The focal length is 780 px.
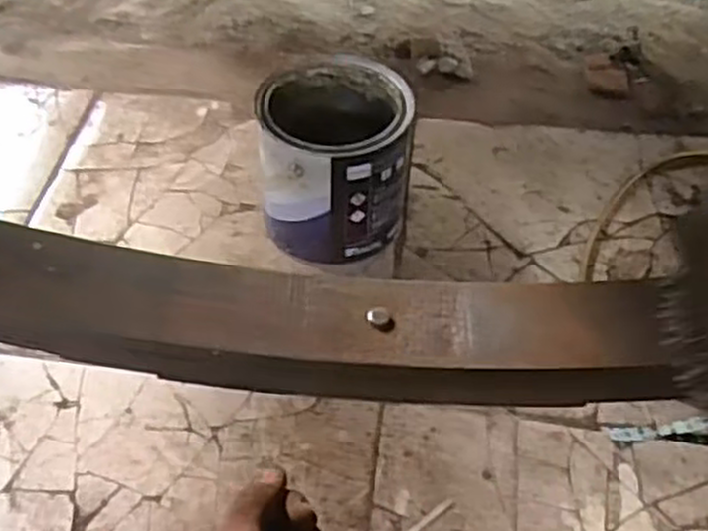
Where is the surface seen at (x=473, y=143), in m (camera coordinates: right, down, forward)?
(0.136, -0.138, 0.894)

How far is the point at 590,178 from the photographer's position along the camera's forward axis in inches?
33.69

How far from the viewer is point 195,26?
999 mm

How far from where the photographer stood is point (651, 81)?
3.098 feet

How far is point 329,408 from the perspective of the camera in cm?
69.3

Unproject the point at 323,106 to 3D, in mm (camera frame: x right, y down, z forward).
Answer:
(-31, -164, 808)

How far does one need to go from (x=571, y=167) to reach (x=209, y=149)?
15.88 inches

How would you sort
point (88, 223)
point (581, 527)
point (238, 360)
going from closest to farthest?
point (238, 360) < point (581, 527) < point (88, 223)

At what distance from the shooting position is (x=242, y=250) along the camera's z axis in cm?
79.7

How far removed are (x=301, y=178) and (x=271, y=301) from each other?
26.8cm

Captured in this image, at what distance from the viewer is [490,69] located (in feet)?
3.166

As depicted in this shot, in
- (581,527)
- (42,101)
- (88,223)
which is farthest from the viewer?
(42,101)

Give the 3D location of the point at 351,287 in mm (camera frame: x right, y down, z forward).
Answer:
(-2, 13, 470)

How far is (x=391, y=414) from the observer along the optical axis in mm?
693

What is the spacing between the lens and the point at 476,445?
2.199 feet

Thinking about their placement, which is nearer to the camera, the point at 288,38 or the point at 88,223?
the point at 88,223

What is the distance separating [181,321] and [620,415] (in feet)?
1.423

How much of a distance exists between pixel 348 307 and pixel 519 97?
56.2 centimetres

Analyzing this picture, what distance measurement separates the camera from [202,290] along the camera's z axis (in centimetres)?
44.8

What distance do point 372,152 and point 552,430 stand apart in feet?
0.946

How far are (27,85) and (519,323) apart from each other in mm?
727

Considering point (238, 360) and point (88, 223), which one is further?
point (88, 223)

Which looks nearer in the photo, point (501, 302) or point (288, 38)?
point (501, 302)
